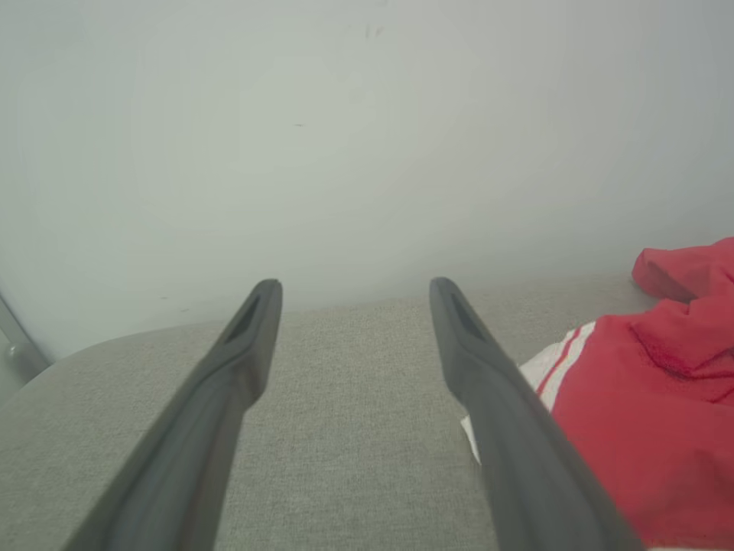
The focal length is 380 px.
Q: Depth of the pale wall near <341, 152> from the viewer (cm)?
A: 48.2 centimeters
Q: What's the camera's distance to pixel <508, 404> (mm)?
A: 67 millimeters
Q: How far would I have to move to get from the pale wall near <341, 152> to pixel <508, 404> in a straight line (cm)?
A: 45.7 centimeters
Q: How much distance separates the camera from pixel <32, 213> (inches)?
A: 20.6 inches
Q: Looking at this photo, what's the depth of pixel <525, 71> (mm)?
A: 433 millimeters
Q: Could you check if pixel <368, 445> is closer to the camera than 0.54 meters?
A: yep
